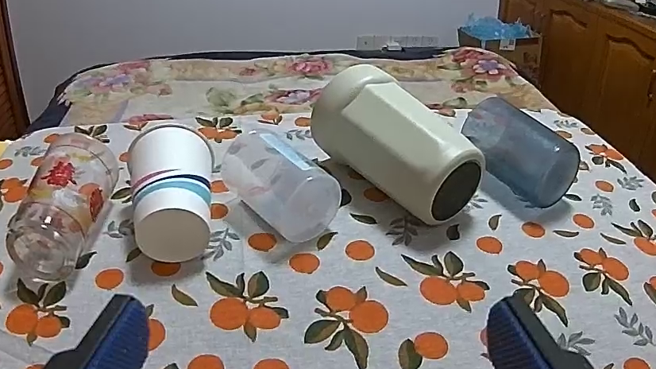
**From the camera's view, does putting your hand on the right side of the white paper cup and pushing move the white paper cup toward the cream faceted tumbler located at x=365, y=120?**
No

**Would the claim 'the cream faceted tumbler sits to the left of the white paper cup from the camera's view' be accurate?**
No

